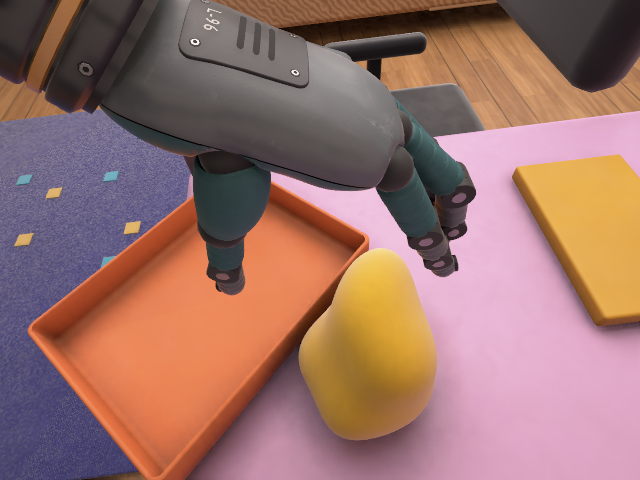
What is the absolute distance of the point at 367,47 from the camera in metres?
1.006

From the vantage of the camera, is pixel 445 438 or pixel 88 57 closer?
pixel 88 57

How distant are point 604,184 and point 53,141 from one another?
89.18 inches

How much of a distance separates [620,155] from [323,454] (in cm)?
52.1

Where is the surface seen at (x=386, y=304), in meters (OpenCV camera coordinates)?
(0.051, 0.050, 0.294)

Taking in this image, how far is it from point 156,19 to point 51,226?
181.0 centimetres

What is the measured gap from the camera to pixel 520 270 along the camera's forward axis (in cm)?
43.6

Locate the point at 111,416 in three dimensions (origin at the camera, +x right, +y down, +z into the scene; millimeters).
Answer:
(-192, 162, 351)

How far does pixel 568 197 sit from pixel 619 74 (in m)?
0.282

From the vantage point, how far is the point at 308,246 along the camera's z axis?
47.0 centimetres

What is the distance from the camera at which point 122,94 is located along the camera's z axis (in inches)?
4.32

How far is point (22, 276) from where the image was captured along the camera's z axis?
1.438 metres

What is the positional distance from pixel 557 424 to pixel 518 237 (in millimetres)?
209

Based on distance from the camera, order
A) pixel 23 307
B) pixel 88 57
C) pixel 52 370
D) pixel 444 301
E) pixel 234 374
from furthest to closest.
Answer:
pixel 23 307 > pixel 52 370 > pixel 444 301 > pixel 234 374 > pixel 88 57

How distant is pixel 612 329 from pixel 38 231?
187.6 cm

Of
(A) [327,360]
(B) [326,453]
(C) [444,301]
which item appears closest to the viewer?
(A) [327,360]

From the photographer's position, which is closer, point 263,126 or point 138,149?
point 263,126

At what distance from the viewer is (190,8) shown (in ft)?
0.389

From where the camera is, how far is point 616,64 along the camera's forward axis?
1.877 feet

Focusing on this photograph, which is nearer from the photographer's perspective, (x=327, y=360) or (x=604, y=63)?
(x=327, y=360)

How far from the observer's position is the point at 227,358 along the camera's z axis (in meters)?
0.393

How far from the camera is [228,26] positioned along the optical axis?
0.392 feet

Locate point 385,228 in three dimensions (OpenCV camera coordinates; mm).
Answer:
(83, -15, 484)
